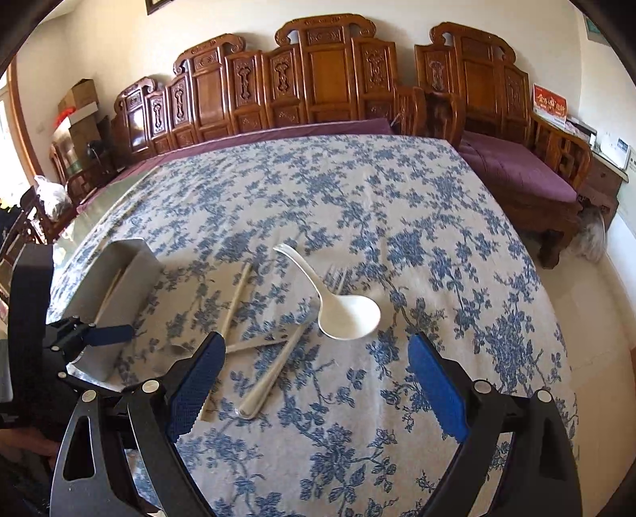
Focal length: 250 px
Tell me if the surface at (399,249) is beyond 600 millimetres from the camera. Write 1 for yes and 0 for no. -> 0
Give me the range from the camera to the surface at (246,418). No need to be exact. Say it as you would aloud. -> one hundred seventy-two millimetres
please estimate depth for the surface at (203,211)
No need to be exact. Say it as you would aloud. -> four hundred twenty-one millimetres
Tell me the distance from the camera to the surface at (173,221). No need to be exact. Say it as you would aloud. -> four hundred seventeen millimetres
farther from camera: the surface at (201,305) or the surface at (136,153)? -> the surface at (136,153)
